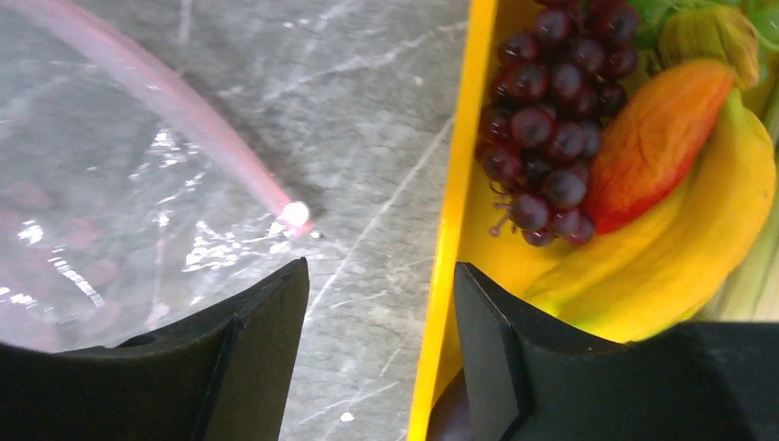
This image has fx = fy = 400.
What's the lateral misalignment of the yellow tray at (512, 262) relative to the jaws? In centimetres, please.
8.9 cm right
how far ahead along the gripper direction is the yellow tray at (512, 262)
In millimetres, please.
81 mm
